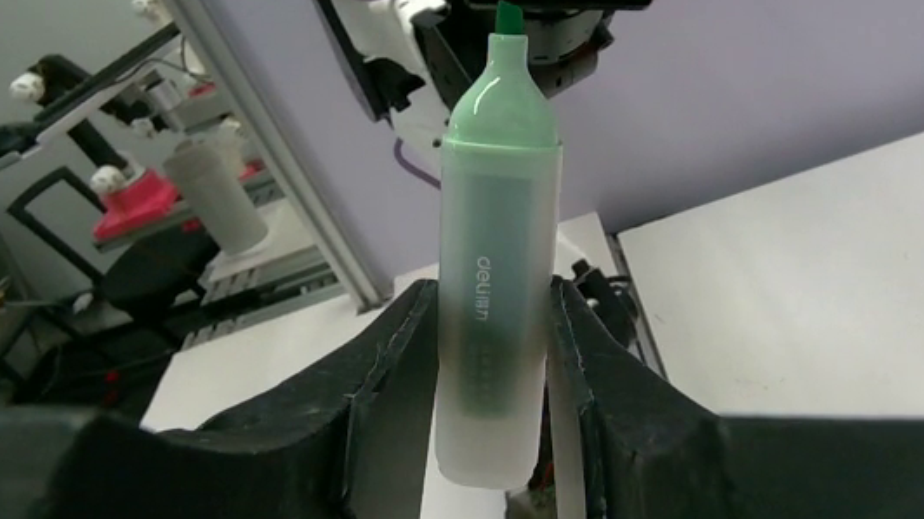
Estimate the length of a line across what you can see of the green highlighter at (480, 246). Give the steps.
Physical span: about 2.3 cm
Opposite edges: (439, 245), (552, 248)
Apparent span = sqrt((552 - 439)^2 + (248 - 245)^2) = 113 px
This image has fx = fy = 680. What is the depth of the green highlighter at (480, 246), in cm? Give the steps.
Distance = focal length * physical span / apparent span = 680 * 2.3 / 113 = 13.8 cm
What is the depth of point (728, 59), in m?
0.754
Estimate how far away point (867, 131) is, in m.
0.813
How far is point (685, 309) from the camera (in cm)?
67.3
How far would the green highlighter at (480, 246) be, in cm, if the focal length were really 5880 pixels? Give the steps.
Distance = focal length * physical span / apparent span = 5880 * 2.3 / 113 = 119.7 cm
